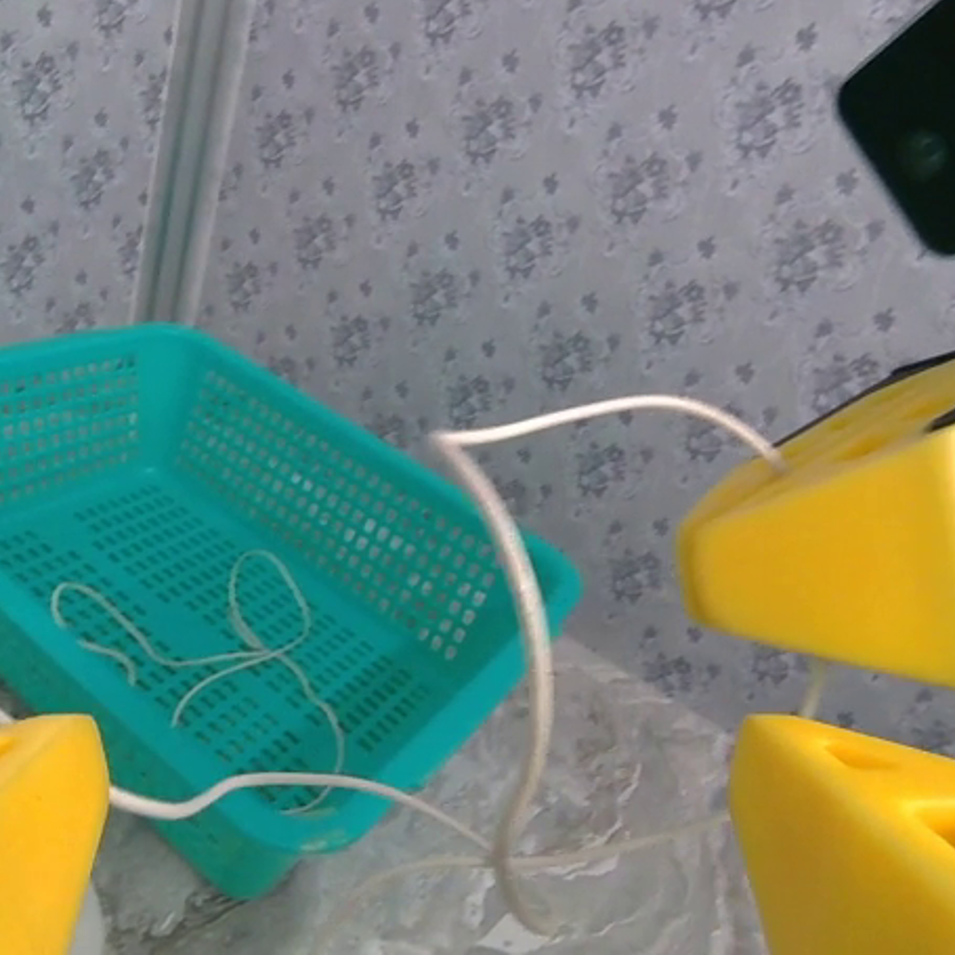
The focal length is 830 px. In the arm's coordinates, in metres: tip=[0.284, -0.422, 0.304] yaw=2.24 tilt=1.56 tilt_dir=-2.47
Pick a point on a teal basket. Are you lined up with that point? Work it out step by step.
Teal basket: at (355, 517)
Going straight down, the gripper lands: below the image
Offset right in the image ≈ 0.020 m
Offset up in the image ≈ 0.393 m
Image right, in the arm's axes = (cos(yaw), sin(yaw)) = (cos(2.24), sin(2.24)) = (-0.620, 0.784)
Image up, in the arm's axes = (-sin(yaw), cos(yaw)) = (-0.784, -0.620)
Move = offset right · image right + offset up · image up = 0.020 · (-0.620, 0.784) + 0.393 · (-0.784, -0.620) = (-0.321, -0.228) m
New position = tip + move = (0.284, -0.422) + (-0.321, -0.228) = (-0.037, -0.650) m
Length of the move = √((-0.321)² + (-0.228)²) = 0.394 m
Lined up (within 0.02 m)? 0.394 ≥ 0.02, so no
